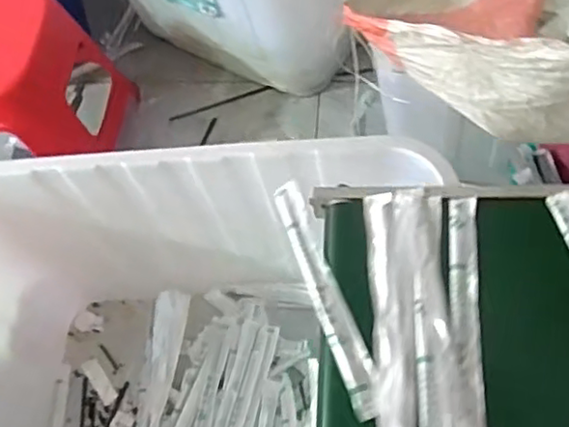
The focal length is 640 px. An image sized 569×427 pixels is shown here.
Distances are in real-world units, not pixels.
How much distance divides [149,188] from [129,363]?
0.380 metres

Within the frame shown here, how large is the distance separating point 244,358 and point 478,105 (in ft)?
2.034

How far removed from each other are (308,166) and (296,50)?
1.530 feet

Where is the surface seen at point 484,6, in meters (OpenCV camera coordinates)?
(0.241, -0.250, 0.747)

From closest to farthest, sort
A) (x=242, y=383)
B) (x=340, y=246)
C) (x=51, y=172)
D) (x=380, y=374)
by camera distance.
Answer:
(x=380, y=374)
(x=340, y=246)
(x=51, y=172)
(x=242, y=383)

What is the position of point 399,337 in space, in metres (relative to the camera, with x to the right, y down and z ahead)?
(0.115, 0.124, 0.638)

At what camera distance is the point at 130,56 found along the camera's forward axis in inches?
58.33

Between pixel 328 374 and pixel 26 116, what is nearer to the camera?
pixel 328 374

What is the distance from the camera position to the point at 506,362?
61.8 cm

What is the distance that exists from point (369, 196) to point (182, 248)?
48.8 cm

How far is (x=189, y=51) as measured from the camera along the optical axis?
4.867 feet

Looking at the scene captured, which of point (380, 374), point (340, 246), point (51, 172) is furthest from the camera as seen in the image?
point (51, 172)

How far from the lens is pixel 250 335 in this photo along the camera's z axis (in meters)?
1.113

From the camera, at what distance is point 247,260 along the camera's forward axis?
1.110 meters

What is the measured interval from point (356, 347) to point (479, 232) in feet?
0.607

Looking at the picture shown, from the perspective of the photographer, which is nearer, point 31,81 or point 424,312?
point 424,312

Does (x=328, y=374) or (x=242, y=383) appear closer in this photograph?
(x=328, y=374)

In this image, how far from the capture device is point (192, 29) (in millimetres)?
1352

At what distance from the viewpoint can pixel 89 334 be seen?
1.172 metres

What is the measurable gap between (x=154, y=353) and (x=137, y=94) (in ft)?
1.915

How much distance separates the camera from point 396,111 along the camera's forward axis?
45.15 inches

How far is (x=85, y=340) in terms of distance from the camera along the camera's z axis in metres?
1.168

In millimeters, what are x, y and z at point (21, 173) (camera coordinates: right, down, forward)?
(-333, -52, 869)
